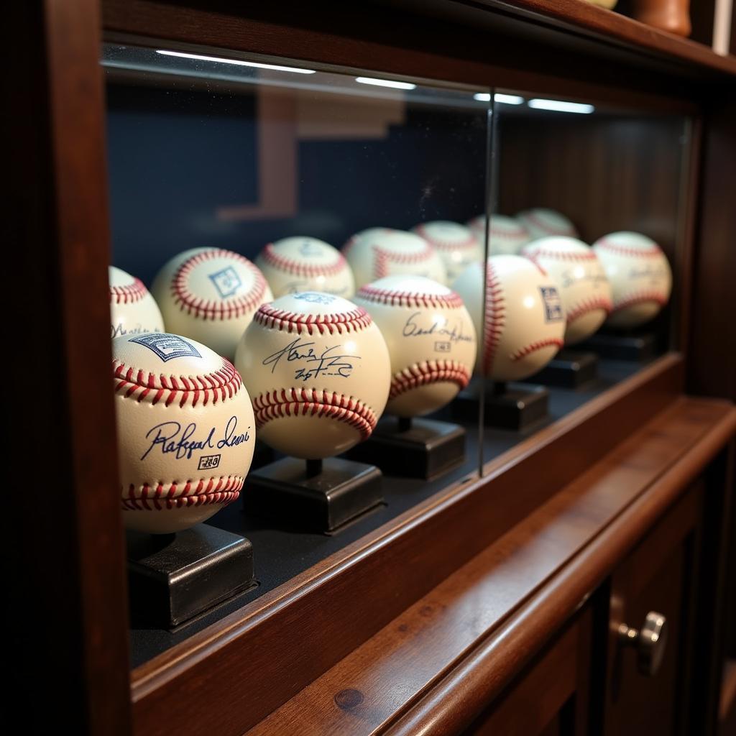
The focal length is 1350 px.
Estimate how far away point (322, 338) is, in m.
0.588
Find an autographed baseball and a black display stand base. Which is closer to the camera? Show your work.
Autographed baseball: pixel (177, 431), depth ≈ 50.9 cm
Black display stand base: pixel (313, 491), depth ≈ 60.8 cm
Compare the depths: 50.9 < 60.8
Closer to the camera: autographed baseball
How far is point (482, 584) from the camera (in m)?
0.628
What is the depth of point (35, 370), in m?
0.423
